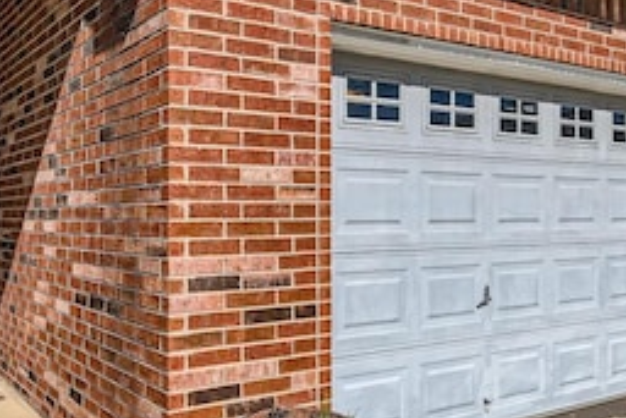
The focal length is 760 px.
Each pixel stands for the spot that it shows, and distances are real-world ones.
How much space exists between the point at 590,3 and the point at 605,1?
0.55 feet

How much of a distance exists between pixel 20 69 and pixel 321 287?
9.23 feet

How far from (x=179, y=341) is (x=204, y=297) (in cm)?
21

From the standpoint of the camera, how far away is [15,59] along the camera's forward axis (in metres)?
5.22

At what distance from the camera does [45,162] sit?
15.2 feet

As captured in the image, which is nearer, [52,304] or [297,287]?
[297,287]

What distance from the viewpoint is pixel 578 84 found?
5006mm

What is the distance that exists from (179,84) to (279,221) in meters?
0.79

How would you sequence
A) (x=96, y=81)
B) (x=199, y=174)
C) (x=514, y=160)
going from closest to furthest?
1. (x=199, y=174)
2. (x=96, y=81)
3. (x=514, y=160)

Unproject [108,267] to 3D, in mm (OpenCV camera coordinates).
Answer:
(-1022, 291, 3752)

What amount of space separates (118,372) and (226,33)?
170 centimetres

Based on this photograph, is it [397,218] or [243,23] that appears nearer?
[243,23]

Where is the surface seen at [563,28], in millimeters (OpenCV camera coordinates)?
(1565, -1137, 4776)

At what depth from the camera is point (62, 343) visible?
172 inches

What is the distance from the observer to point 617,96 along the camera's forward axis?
17.7 ft

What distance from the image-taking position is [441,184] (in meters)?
4.35

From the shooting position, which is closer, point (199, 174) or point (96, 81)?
point (199, 174)

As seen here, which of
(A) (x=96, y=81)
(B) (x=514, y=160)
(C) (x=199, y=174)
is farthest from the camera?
(B) (x=514, y=160)

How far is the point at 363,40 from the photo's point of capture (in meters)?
3.90

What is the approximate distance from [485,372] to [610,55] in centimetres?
227

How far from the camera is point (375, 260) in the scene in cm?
408

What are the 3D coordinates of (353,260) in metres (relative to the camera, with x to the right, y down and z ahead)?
(0.21, 0.27, 3.99)

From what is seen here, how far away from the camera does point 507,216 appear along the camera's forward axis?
4691 mm
